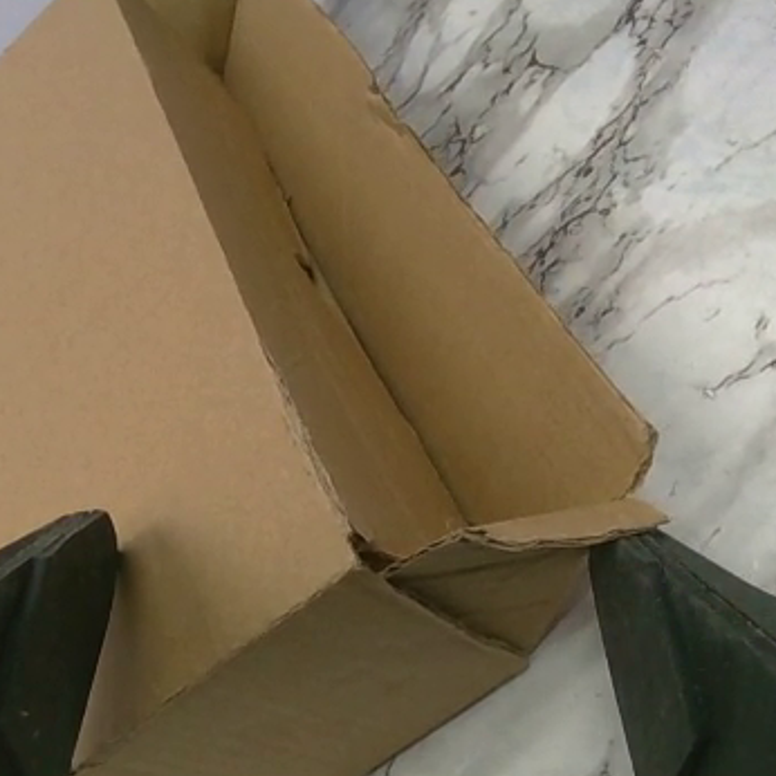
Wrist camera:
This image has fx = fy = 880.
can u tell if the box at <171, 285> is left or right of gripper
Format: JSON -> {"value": "left"}
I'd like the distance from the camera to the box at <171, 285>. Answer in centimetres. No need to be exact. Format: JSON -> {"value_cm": 18}
